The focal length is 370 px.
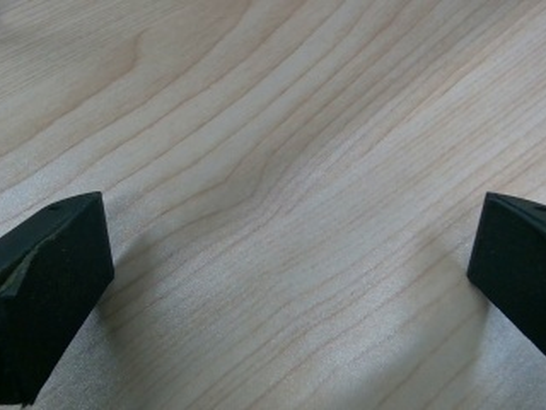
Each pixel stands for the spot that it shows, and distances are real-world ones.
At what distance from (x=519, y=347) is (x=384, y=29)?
3.13 inches

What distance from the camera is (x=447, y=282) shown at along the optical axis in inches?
2.82

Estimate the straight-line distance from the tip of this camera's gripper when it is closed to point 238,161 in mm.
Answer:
36

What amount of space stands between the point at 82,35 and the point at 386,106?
80mm

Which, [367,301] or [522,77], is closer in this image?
[367,301]

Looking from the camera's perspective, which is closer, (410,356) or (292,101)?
(410,356)

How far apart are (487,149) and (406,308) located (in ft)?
0.138

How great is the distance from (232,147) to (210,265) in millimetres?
27

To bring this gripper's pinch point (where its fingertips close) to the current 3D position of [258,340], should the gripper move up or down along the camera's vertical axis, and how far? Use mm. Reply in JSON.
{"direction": "down", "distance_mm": 22}

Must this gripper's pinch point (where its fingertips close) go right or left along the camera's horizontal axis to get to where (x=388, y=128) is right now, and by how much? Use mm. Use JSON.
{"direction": "right", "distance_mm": 20}

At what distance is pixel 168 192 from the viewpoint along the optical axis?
3.03 inches

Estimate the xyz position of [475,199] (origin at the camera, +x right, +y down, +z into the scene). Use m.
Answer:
(0.042, -0.001, 0.079)

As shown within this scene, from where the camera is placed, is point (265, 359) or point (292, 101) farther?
point (292, 101)

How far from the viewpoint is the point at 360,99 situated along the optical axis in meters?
0.089

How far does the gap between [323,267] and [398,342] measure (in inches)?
0.73

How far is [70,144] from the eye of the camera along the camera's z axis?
81 millimetres

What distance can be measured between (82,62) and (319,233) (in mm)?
72

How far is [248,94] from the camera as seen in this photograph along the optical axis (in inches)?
3.47

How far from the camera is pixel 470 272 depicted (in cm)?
7.2

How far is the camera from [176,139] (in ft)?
0.270

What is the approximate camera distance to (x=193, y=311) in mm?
67

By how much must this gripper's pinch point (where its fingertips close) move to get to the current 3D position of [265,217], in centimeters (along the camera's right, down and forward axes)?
(-0.7, 0.1, -3.6)

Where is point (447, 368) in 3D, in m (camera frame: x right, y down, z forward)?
(0.030, 0.028, 0.065)

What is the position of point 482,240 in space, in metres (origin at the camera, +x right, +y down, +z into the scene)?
(0.036, 0.006, 0.065)

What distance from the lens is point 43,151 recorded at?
0.263 feet
